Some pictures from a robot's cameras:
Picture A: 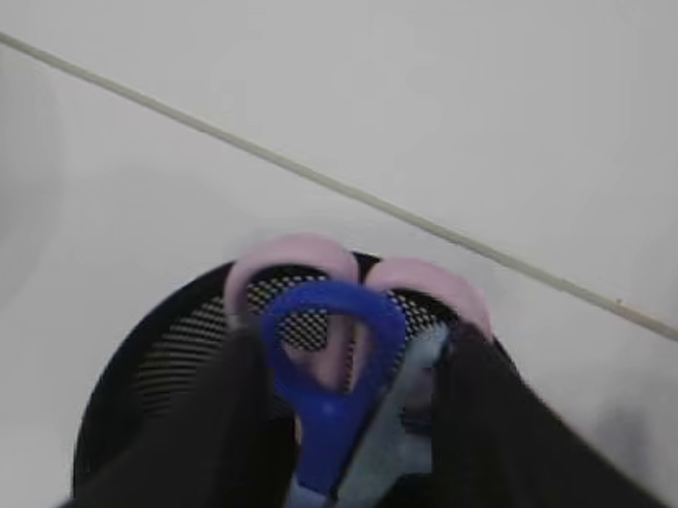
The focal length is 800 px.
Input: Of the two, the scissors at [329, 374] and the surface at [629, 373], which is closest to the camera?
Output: The scissors at [329, 374]
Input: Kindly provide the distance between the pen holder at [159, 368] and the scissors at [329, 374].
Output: 1.3 inches
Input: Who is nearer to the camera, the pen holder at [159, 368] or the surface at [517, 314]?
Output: The pen holder at [159, 368]
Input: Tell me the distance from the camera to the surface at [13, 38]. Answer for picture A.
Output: 12.9 inches
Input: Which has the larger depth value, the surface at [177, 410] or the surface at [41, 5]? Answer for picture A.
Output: The surface at [41, 5]
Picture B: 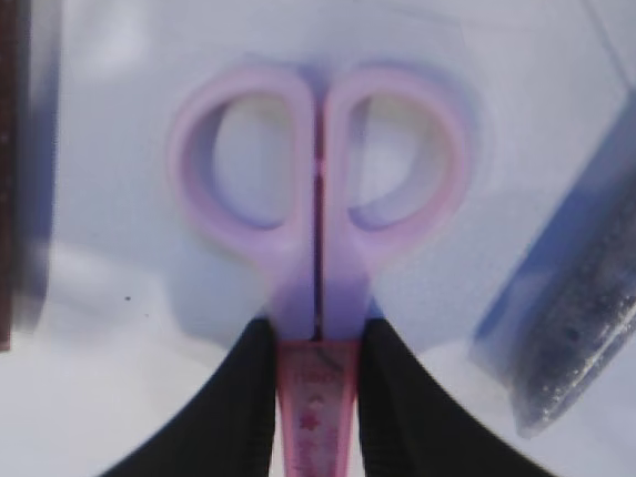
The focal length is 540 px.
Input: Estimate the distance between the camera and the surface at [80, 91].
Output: 3.7 inches
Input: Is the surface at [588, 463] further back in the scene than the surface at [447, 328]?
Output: Yep
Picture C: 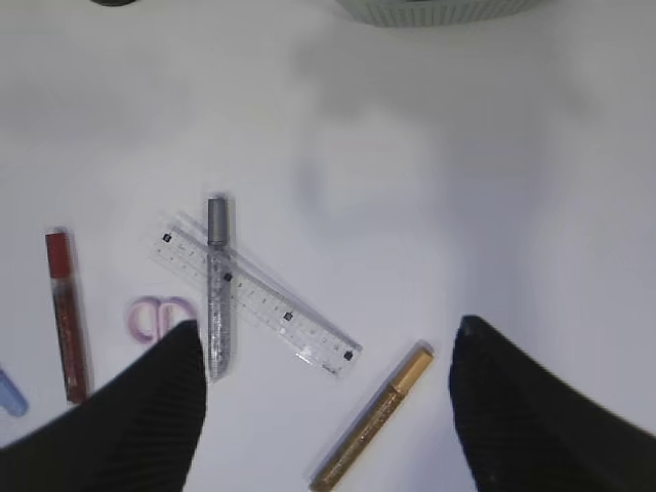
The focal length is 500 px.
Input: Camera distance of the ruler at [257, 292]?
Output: 13.9 inches
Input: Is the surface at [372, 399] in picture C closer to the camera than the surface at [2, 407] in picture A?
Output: Nope
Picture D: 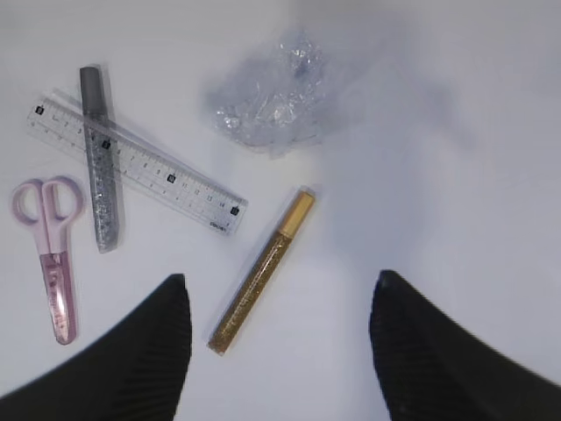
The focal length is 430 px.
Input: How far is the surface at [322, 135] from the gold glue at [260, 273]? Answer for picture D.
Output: 4.1 inches
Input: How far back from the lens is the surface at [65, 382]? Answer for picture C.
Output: 15.1 inches
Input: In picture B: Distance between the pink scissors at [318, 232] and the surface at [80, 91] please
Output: 1.9 inches
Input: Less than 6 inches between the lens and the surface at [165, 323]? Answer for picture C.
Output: Nope
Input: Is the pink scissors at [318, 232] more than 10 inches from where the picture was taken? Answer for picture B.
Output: Nope
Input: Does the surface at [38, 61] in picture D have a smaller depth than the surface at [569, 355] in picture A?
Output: Nope
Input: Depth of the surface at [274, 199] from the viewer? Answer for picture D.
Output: 12.0 inches
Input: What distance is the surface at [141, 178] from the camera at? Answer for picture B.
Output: 4.0 inches
